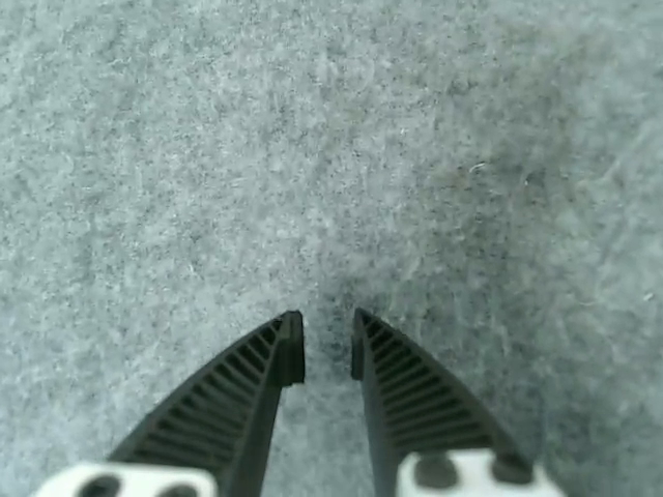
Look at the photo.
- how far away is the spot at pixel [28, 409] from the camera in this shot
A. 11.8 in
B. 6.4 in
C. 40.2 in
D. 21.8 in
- B. 6.4 in
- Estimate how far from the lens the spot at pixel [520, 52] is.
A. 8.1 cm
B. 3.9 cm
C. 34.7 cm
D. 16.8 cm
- D. 16.8 cm
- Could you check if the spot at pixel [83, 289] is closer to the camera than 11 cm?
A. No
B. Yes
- A. No
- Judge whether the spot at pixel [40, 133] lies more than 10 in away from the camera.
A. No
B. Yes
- A. No
